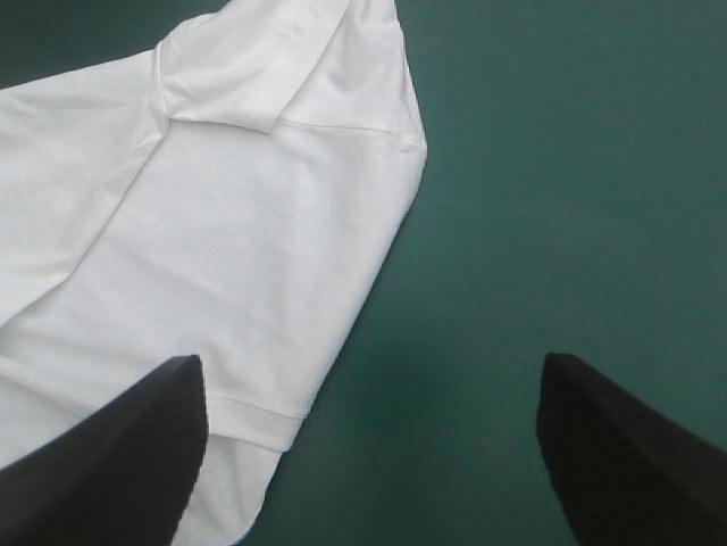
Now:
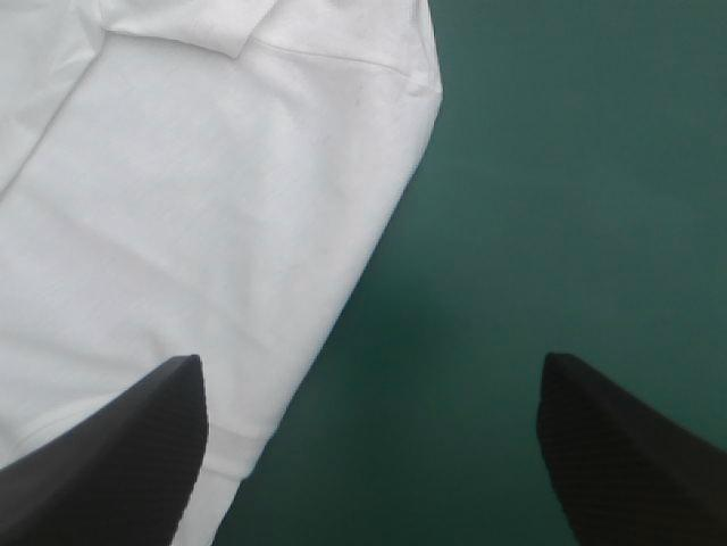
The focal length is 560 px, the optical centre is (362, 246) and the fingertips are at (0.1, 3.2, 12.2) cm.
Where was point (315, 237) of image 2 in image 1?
[333, 261]
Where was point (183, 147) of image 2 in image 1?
[230, 201]
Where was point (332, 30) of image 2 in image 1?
[340, 108]
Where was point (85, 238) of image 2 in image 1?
[156, 274]
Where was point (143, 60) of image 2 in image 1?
[198, 139]
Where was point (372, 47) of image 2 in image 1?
[370, 118]
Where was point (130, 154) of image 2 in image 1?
[189, 209]
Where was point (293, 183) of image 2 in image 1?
[315, 222]
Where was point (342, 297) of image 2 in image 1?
[358, 303]
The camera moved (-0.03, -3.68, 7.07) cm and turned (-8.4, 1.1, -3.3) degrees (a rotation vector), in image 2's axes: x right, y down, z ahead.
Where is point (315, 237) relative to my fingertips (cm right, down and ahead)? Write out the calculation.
Match in image 1: (333, 261)
Lens distortion: small
Corrected for the turn = (333, 261) rotated by (8.4, -1.1, 3.3) degrees = (324, 177)
Parallax in y = 177 − 237 = -60 px
Pixels from centre = 177 − 246 = -69 px
Depth = (focal length × move down − pixels from centre × move ahead) ÷ parallax = (560 × (-3.68) − (-69) × 7.07) ÷ (-60) = (-2060.8 − (-487.83)) ÷ (-60) = -1572.97 ÷ (-60) = 26.2 cm
Right of the camera = (x − centre x) × depth ÷ focal length = (315 − 362) × 26.2 ÷ 560 = -2.2 cm
Down from the camera = (y − centre y) × depth ÷ focal length = (237 − 246) × 26.2 ÷ 560 = -0.4 cm
From the fingertips = (right, down, depth) − fingertips = (-2.2, -0.4, 26.2) − (0.1, 3.2, 12.2) = (-2.3, -3.6, 14.0) cm
Between the fingers? no
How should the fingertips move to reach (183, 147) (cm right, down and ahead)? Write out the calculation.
Match in image 1: (230, 201)
Lens distortion: small
Corrected for the turn = (230, 201) rotated by (8.4, -1.1, 3.3) degrees = (221, 108)
Parallax in y = 108 − 147 = -39 px
Pixels from centre = 108 − 246 = -138 px
Depth = (focal length × move down − pixels from centre × move ahead) ÷ parallax = (560 × (-3.68) − (-138) × 7.07) ÷ (-39) = (-2060.8 − (-975.66)) ÷ (-39) = -1085.14 ÷ (-39) = 27.8 cm
Right of the camera = (x − centre x) × depth ÷ focal length = (183 − 362) × 27.8 ÷ 560 = -8.9 cm
Down from the camera = (y − centre y) × depth ÷ focal length = (147 − 246) × 27.8 ÷ 560 = -4.9 cm
From the fingertips = (right, down, depth) − fingertips = (-8.9, -4.9, 27.8) − (0.1, 3.2, 12.2) = (-9.0, -8.1, 15.6) cm
Between the fingers? no
